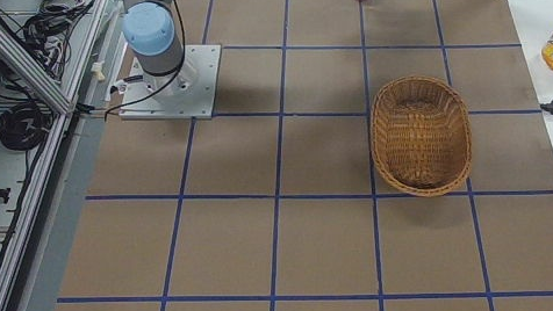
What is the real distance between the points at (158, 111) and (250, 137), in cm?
26.7
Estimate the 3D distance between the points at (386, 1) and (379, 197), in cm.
68.2
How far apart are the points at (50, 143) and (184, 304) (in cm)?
134.1
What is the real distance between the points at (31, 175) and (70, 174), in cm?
18.9
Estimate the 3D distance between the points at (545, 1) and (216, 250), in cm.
135.8
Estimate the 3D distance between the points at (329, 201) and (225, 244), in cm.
26.5
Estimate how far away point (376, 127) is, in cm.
108.9
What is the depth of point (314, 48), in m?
1.301
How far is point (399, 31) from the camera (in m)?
1.327
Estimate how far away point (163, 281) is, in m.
0.963
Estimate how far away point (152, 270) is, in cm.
97.5
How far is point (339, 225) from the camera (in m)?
1.027
